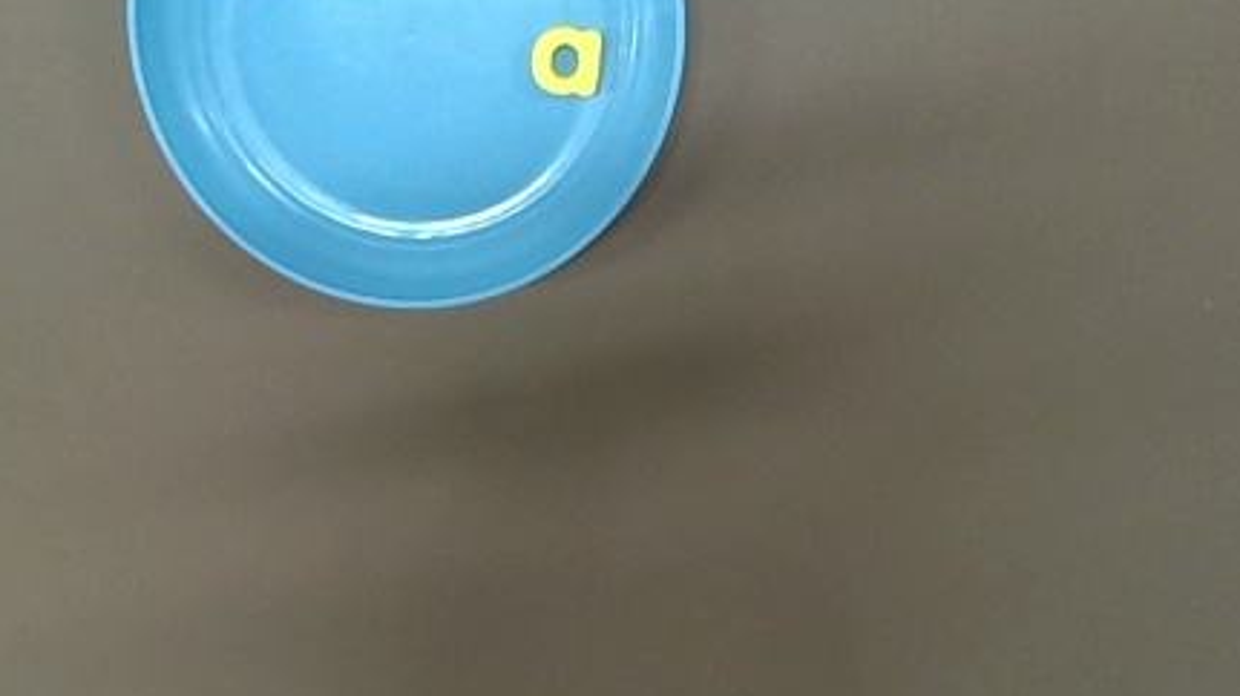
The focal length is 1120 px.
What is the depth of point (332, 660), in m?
0.51
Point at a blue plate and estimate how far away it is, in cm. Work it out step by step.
Location: (404, 4)
Endpoints: (130, 17), (683, 17)
Size in the image = 683 − 130 = 553 px
Actual size ≈ 19.6 cm
Distance from the camera = focal length × actual size ÷ size in the image = 1120 × 19.6 ÷ 553 = 39.7 cm
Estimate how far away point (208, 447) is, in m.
0.47
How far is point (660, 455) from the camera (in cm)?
46.0
